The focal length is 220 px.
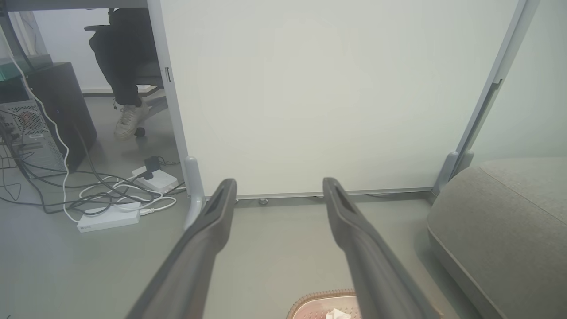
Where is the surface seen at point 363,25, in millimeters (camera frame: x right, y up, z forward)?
(206, 378, 557)

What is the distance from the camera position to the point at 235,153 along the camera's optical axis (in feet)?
2.323

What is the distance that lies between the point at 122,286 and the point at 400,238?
87.2cm

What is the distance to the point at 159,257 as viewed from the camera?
2.125 ft

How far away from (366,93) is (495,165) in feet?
1.232

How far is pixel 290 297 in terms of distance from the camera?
571 mm

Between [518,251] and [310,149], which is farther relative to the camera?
[310,149]

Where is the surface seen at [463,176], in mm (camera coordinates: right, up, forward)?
(465, -20, 552)

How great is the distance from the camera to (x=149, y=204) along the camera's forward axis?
2.749 feet

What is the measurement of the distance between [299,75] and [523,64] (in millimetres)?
748

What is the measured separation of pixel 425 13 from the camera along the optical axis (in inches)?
21.95

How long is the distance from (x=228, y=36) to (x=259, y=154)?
34.4cm

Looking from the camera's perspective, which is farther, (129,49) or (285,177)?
(129,49)

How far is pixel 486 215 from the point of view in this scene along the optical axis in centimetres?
46.1

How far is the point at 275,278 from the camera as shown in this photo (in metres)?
0.612

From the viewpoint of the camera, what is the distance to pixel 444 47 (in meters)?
0.610

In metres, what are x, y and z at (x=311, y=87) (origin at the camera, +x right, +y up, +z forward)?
(0.076, 0.237, 0.626)

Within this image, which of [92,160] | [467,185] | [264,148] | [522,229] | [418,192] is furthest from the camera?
[92,160]

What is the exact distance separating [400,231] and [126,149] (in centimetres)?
150.1

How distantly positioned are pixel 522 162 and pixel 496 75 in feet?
1.170

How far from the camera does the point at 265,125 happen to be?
670 millimetres

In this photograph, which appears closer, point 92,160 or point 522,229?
point 522,229

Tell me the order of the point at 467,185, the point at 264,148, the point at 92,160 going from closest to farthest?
the point at 467,185 → the point at 264,148 → the point at 92,160
